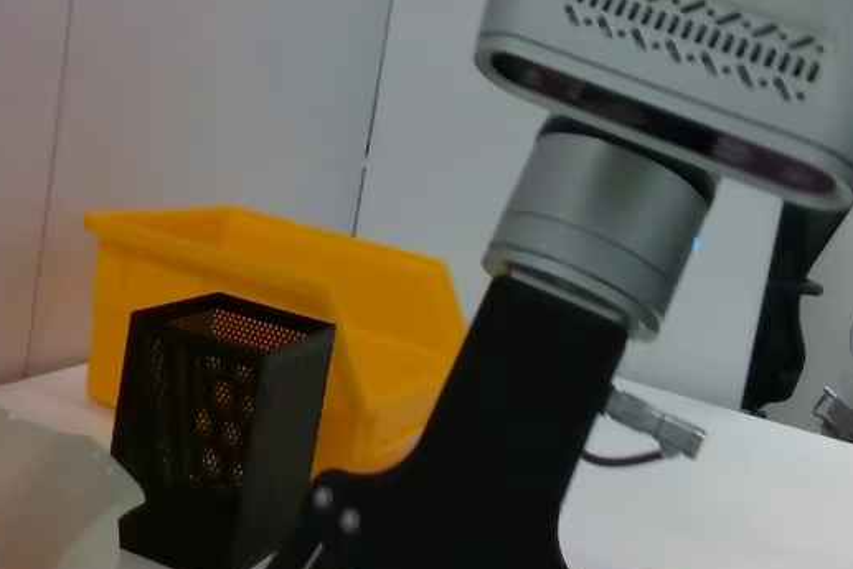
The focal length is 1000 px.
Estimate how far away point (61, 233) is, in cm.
68.0
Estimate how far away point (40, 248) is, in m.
0.667
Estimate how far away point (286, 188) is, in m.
0.909
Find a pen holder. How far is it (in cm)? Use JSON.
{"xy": [220, 456], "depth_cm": 44.6}
